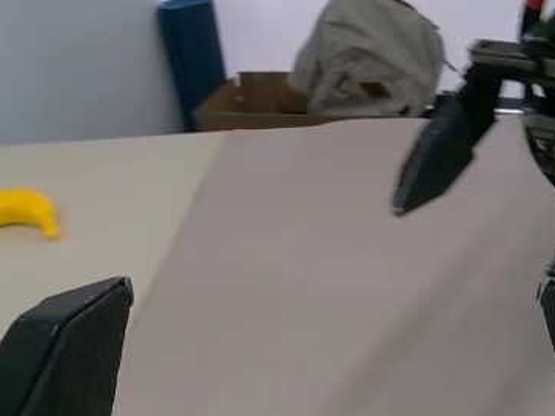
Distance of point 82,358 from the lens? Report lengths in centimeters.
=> 7.8 cm
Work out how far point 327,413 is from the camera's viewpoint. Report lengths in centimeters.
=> 37.4 cm
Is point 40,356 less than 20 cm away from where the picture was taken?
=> yes
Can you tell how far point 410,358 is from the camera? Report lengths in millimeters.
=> 402 mm
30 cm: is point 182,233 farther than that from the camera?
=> yes
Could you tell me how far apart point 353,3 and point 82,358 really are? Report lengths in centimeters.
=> 114.6 cm
